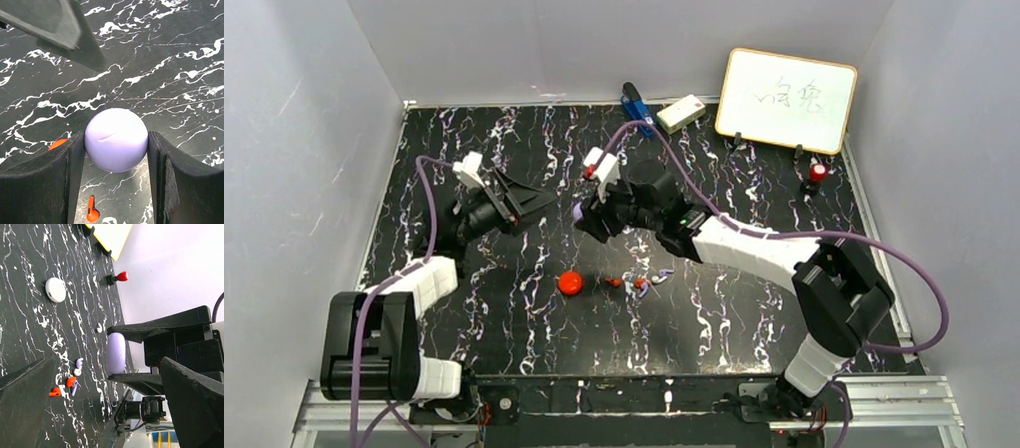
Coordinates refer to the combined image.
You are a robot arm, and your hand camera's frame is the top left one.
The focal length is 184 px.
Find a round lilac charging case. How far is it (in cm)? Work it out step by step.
Pixel: (115, 139)
Endpoints: (116, 108), (116, 172)
Apparent size = 172 - 108 = 64 px
Actual size ≈ 4.9 cm
Depth = focal length × actual size / apparent size = 184 × 4.9 / 64 = 14.1 cm
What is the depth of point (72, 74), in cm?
33.3
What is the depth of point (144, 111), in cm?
31.4
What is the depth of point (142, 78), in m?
0.333
